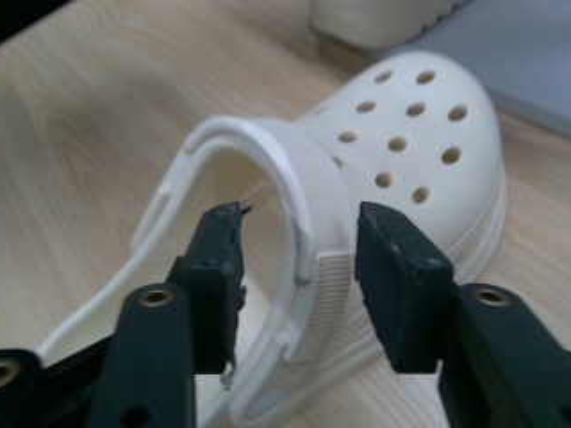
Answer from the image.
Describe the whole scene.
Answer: A black two-fingered gripper is positioned around the side of a cream clog on a light wood-grain surface. Part of another pale item with a ridged lower edge is visible at the top, next to a flat grey object at the upper right.
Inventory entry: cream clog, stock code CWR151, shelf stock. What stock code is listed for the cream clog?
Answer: CWR151
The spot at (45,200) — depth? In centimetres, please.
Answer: Approx. 27.5 centimetres.
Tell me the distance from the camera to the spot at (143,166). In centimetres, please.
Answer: Approx. 27.4 centimetres.
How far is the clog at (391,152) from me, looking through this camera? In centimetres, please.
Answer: Approx. 17.7 centimetres.
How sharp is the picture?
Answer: It is somewhat soft and grainy, with fine detail slightly blurred.
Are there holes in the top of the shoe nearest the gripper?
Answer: Yes, there are several round holes over the toe area.
